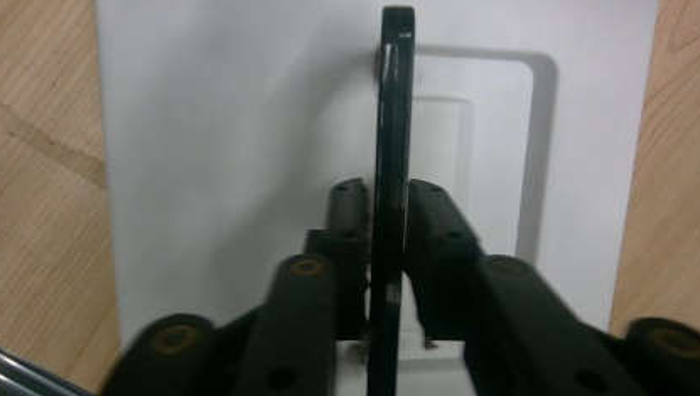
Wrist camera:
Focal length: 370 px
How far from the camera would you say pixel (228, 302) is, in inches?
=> 5.0 inches.
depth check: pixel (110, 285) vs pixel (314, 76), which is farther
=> Pixel (110, 285).
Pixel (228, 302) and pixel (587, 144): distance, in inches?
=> 5.4 inches.
